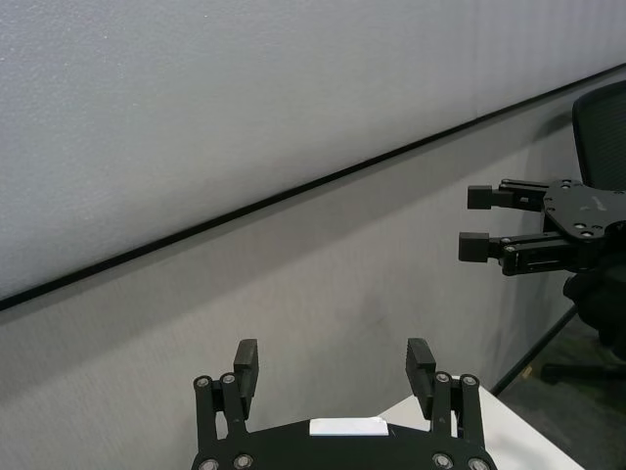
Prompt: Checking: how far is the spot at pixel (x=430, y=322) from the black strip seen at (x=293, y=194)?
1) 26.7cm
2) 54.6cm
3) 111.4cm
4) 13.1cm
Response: 2

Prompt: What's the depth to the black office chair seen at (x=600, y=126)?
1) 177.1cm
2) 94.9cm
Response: 2

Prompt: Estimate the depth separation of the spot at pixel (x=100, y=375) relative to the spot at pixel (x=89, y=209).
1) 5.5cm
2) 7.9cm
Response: 2

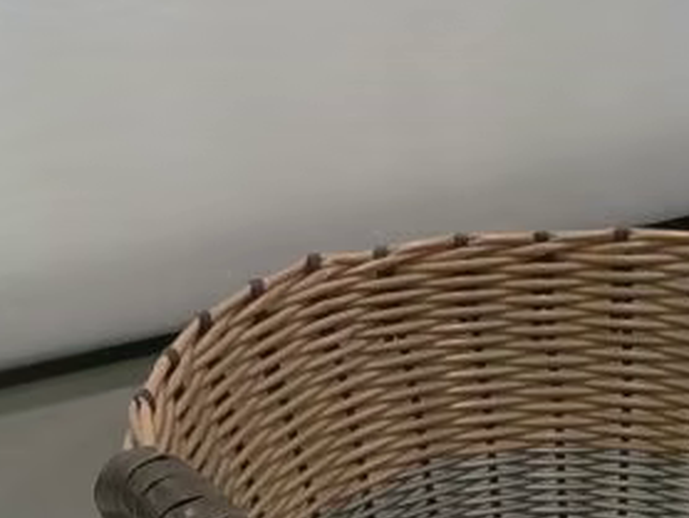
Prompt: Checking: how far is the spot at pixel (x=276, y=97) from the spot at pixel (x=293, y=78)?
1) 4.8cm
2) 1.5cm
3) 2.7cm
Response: 2

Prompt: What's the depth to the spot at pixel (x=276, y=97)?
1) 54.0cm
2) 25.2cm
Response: 1

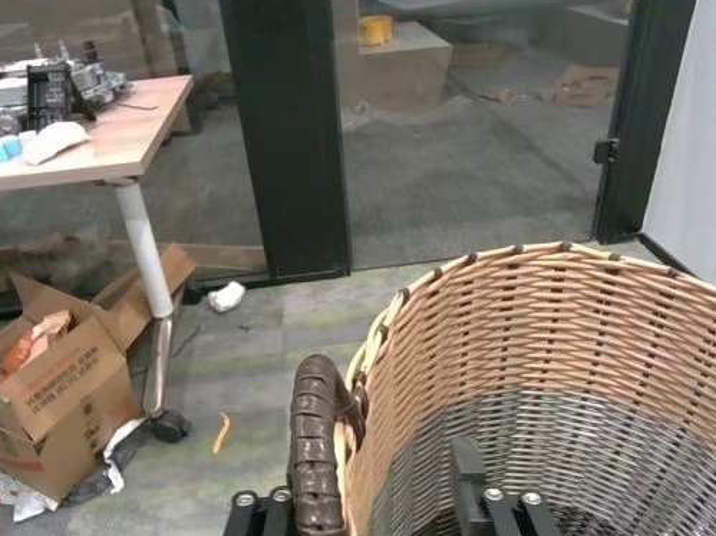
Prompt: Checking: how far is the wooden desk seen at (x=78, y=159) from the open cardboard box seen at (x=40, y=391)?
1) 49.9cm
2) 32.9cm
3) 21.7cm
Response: 1

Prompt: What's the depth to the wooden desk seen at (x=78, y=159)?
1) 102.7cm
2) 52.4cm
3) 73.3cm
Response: 1

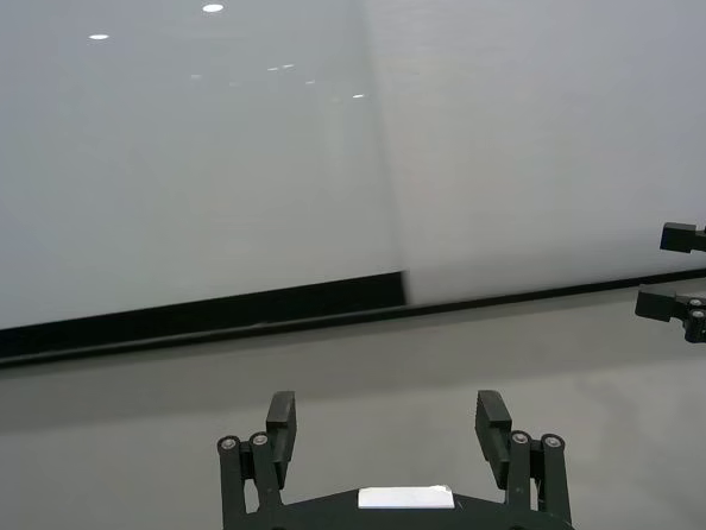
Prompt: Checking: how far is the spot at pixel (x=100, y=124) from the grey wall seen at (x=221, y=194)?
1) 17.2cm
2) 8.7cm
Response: 1

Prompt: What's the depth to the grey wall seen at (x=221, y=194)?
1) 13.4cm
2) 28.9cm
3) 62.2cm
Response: 3

